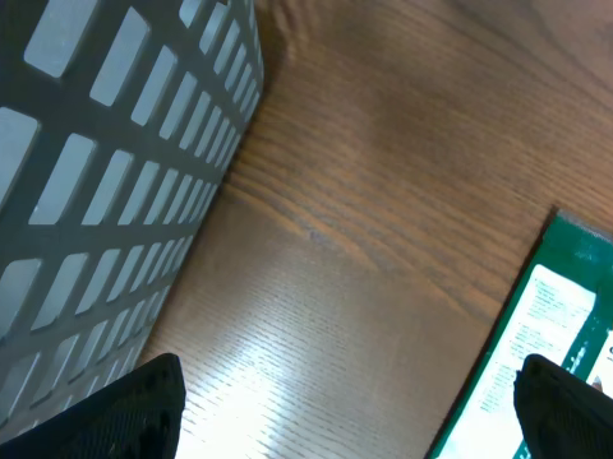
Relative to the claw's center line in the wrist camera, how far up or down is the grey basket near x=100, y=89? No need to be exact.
Up 6 cm.

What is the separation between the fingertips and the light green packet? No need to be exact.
Approximately 29 cm.

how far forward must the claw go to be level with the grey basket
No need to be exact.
Approximately 4 cm.

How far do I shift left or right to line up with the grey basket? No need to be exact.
Left 7 cm.

